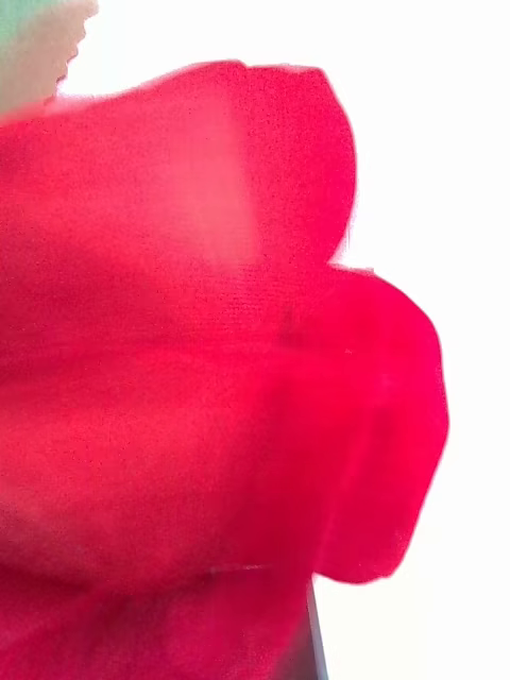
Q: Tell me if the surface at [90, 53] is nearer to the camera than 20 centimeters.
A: Yes
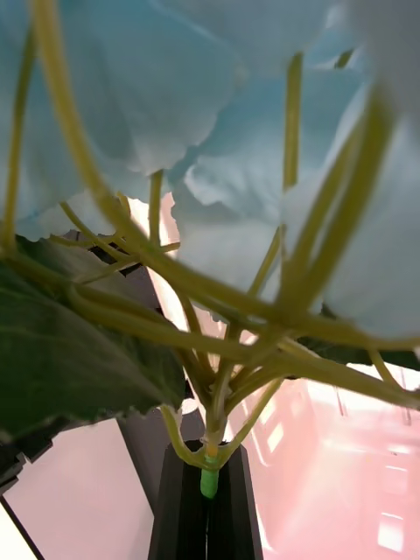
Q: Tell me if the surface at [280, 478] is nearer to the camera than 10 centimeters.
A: No
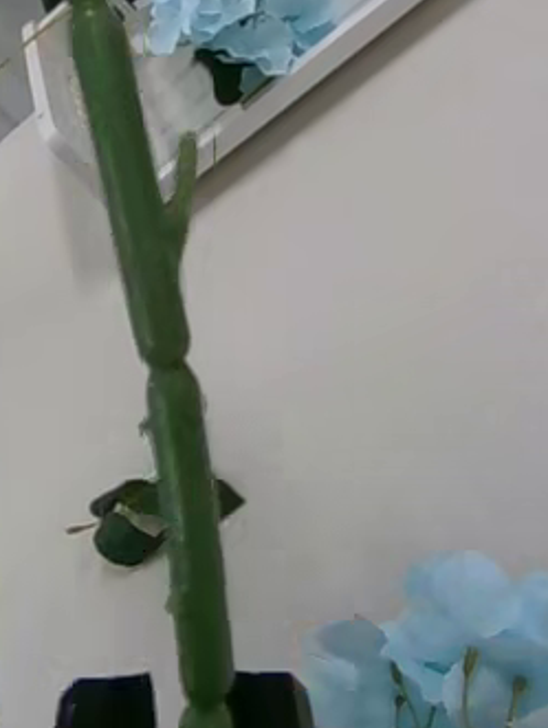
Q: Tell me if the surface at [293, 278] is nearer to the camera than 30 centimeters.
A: No
